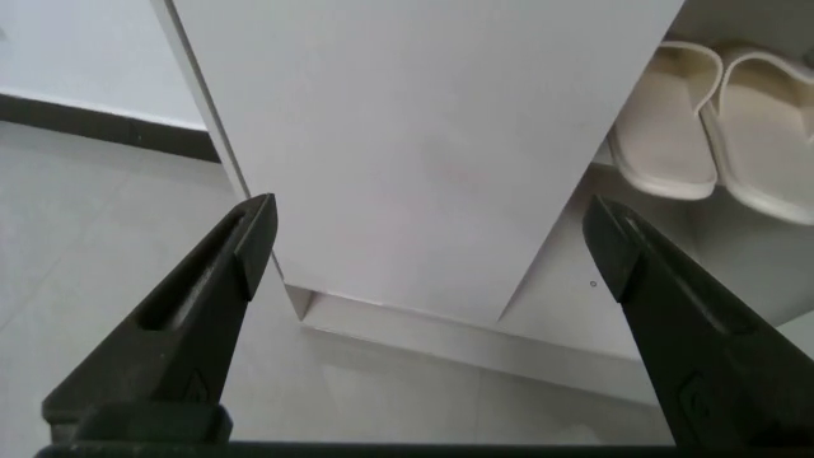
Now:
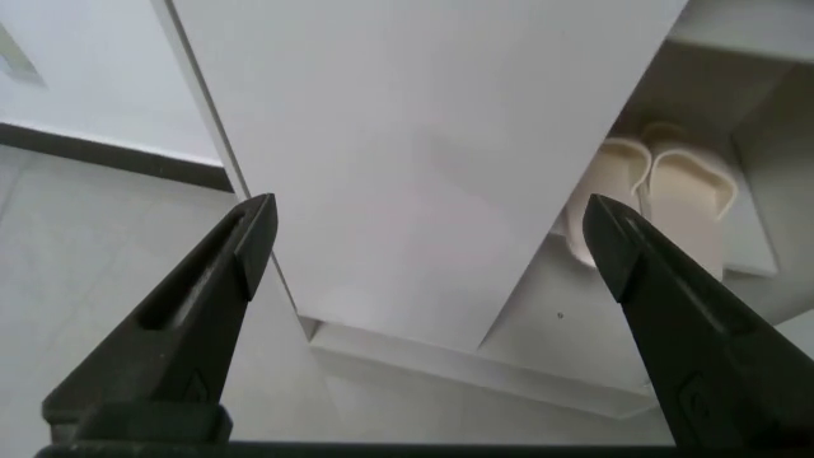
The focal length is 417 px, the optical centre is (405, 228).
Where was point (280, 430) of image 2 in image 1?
[266, 423]
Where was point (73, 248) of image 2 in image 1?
[39, 224]
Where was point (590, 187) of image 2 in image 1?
[640, 112]
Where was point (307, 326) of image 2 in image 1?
[298, 299]
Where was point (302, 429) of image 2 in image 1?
[291, 421]
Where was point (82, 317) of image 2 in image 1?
[44, 297]
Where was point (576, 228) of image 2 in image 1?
[628, 155]
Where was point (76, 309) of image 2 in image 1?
[39, 289]
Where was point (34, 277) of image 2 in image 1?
out of view
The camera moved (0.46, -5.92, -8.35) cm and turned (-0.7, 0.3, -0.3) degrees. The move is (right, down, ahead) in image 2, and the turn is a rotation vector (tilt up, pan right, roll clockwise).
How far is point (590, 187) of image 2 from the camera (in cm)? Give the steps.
In image 1: (640, 112)
Lens distortion: small
Corrected for the turn = (640, 112) rotated by (0.7, -0.3, 0.3) degrees = (639, 108)
Shift in y = 108 - 187 = -79 px
Pixels from centre = 108 - 228 = -120 px
Depth = (focal length * move down - pixels from centre * move ahead) / shift = (417 * (-5.92) - (-120) * (-8.35)) / (-79) = (-2468.64 - 1002) / (-79) = -3470.64 / (-79) = 43.9 cm
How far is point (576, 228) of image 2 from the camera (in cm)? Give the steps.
In image 1: (628, 155)
Lens distortion: small
Corrected for the turn = (628, 155) rotated by (0.7, -0.3, 0.3) degrees = (626, 151)
Shift in y = 151 - 228 = -77 px
Pixels from centre = 151 - 228 = -77 px
Depth = (focal length * move down - pixels from centre * move ahead) / shift = (417 * (-5.92) - (-77) * (-8.35)) / (-77) = (-2468.64 - 642.95) / (-77) = -3111.59 / (-77) = 40.4 cm
